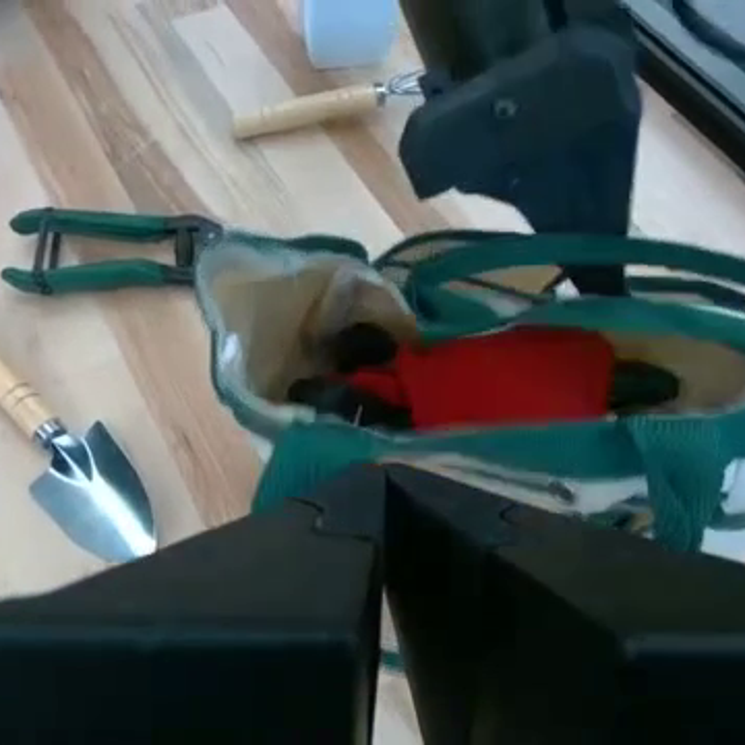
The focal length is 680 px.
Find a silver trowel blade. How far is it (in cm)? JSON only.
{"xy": [90, 493], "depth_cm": 31.3}
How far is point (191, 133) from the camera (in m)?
0.43
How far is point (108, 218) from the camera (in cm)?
38.0
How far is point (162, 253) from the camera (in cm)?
38.3
